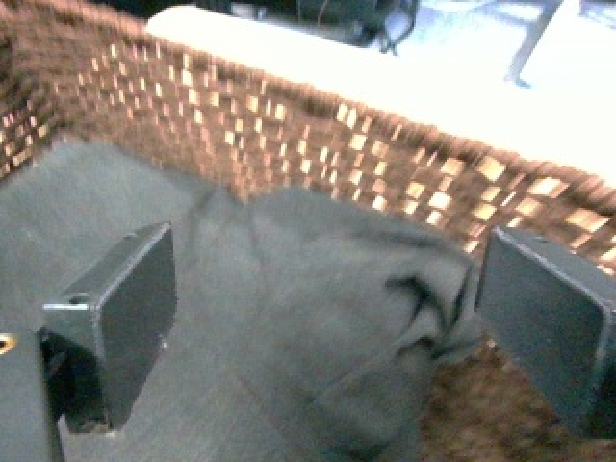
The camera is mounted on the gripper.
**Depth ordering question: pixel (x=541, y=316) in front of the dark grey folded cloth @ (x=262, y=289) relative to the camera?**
Yep.

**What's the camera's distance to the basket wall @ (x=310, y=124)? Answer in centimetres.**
~17.1 centimetres.

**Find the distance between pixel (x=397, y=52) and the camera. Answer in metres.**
~1.494 metres.

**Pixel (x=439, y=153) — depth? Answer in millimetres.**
~147 millimetres.

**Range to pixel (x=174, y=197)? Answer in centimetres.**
~21.2 centimetres.

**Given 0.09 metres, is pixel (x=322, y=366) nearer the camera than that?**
Nope.

